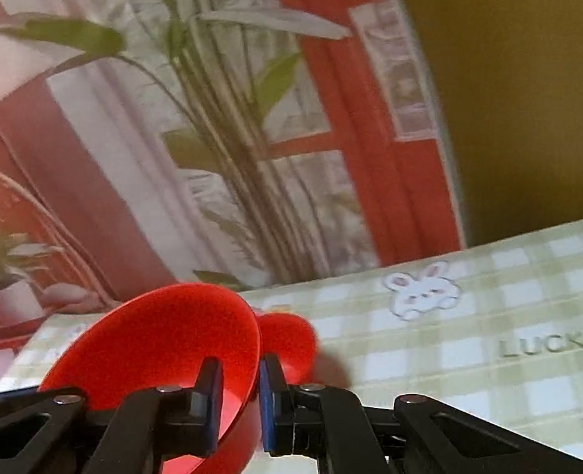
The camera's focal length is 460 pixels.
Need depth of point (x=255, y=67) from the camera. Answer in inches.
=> 18.0 inches
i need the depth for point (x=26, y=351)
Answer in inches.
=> 24.3 inches
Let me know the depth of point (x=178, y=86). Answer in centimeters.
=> 47.5 centimeters
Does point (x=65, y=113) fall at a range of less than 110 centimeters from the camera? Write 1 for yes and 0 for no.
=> 1
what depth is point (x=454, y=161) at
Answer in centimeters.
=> 48.2 centimeters
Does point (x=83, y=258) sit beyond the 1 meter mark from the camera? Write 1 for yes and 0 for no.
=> 0
